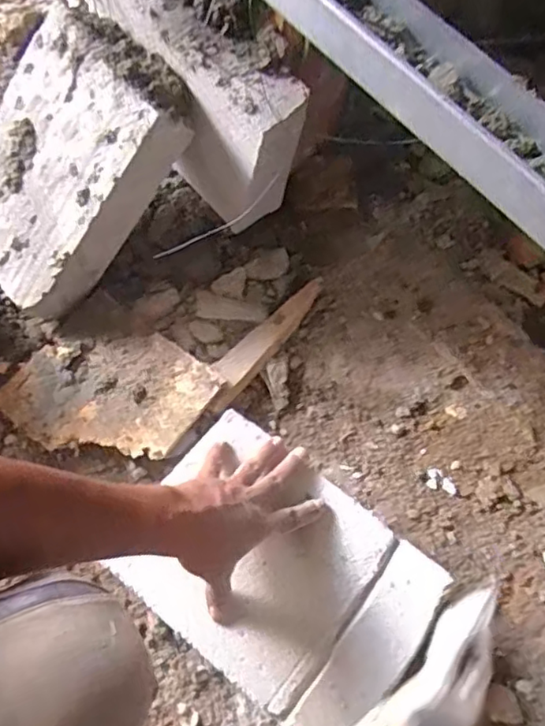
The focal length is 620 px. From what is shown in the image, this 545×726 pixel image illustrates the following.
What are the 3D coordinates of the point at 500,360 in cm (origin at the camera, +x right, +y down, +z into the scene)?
(26.6, -0.4, 75.1)

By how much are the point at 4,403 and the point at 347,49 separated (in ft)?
1.699

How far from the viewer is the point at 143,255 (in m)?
0.761

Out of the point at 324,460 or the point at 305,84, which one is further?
the point at 324,460

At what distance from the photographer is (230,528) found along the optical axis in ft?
1.691

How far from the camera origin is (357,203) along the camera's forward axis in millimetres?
799

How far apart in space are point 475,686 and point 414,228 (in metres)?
0.614

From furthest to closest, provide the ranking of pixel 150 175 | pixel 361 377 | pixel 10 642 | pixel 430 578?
pixel 361 377
pixel 150 175
pixel 430 578
pixel 10 642

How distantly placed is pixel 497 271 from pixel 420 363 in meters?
0.170

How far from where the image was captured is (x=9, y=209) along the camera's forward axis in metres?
0.698

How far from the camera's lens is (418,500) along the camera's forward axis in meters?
0.693

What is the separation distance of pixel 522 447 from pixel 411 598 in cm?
23.1

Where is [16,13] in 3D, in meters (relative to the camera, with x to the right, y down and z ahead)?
(-0.370, -0.504, 0.855)

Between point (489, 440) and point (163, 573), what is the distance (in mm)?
385

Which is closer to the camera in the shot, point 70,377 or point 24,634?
point 24,634

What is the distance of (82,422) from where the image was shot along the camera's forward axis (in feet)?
2.244

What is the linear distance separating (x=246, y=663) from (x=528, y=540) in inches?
12.83

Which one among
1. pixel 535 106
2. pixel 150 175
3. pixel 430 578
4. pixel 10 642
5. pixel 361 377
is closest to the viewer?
pixel 10 642

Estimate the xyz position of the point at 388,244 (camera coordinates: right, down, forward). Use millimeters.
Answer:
(146, -152, 799)

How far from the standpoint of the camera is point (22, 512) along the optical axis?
1.281 ft

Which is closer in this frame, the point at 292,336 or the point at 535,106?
the point at 535,106

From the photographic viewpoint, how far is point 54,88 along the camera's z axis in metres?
0.645

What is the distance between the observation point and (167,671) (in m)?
0.620
